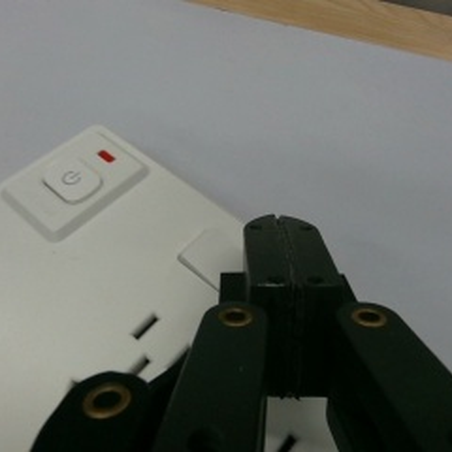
Prompt: Camera-to-power button @ 72,181 range? A rough figure will do.
Response: About 127 mm.

Prompt: Give an estimate of the distance between the power button @ 72,181 and the power strip @ 51,289. A rough figure will do.
Response: About 36 mm.

Prompt: Tell me how wide the power button @ 72,181 is. A rough figure will do.
Response: About 12 mm.

